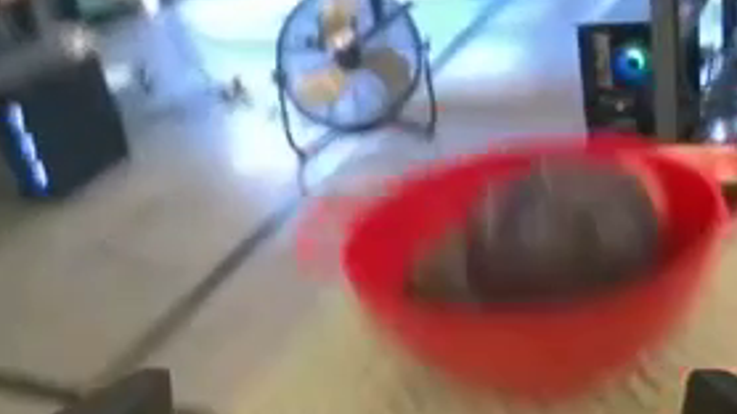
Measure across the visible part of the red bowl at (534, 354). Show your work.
Actual size ≈ 13.1 cm
Edge pixels: (369, 311), (723, 229)
Size in the image = sqrt((723 - 369)^2 + (311 - 229)^2) = 363 px
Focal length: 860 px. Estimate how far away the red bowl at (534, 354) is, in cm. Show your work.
Distance from the camera = focal length * actual size / size in the image = 860 * 13.1 / 363 = 31.0 cm
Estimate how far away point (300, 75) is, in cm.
351.7
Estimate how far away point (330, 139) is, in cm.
349.2
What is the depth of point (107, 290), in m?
2.759
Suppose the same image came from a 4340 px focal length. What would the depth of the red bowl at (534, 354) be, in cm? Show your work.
Distance from the camera = focal length * actual size / size in the image = 4340 * 13.1 / 363 = 156.6 cm
